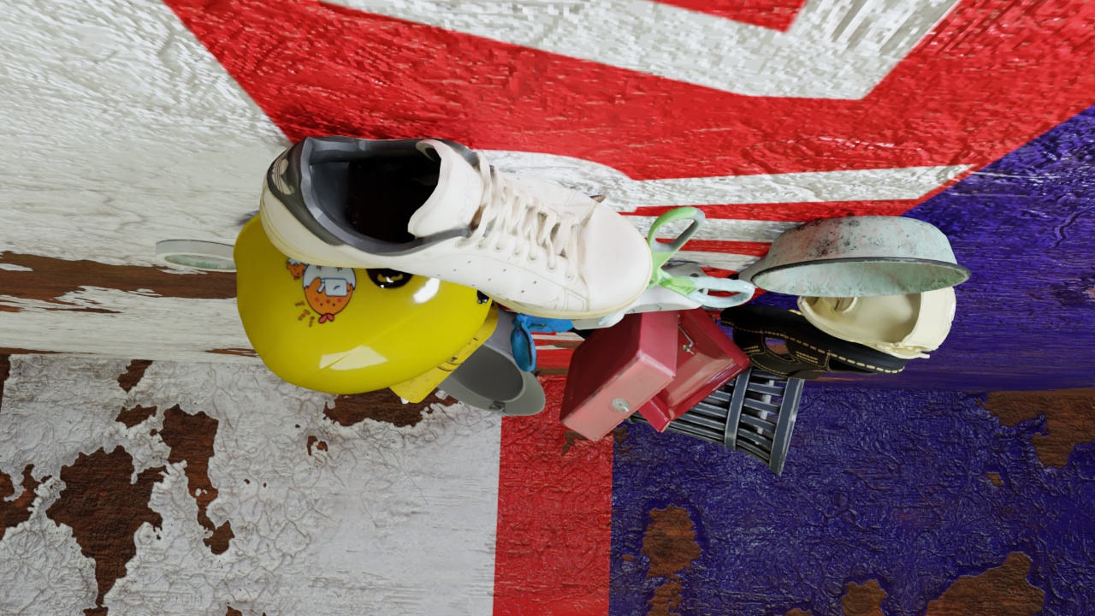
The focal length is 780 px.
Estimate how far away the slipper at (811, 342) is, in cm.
89.7
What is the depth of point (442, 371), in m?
0.881
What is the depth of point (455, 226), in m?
0.411
